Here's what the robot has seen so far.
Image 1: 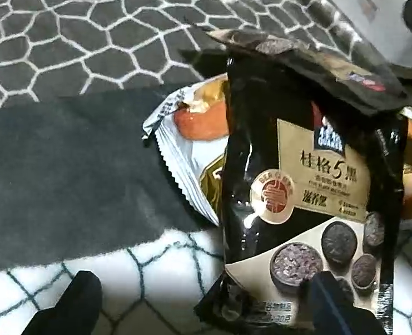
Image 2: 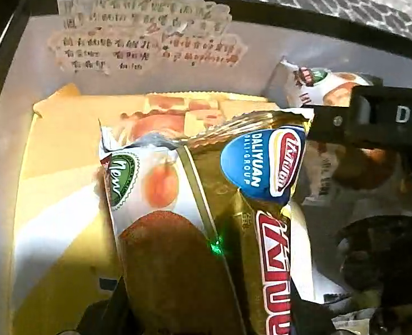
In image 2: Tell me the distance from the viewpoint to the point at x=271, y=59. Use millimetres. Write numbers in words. two hundred four millimetres
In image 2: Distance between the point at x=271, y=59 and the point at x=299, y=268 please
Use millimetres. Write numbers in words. one hundred twenty-five millimetres
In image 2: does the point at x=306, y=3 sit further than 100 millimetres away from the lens yes
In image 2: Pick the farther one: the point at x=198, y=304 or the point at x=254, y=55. the point at x=254, y=55
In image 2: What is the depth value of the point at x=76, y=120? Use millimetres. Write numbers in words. one hundred seventy-eight millimetres
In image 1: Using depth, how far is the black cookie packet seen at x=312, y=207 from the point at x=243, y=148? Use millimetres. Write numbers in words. thirty-six millimetres
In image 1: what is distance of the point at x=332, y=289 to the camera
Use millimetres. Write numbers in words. ninety-nine millimetres
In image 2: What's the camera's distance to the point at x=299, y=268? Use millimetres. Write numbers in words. one hundred sixty millimetres
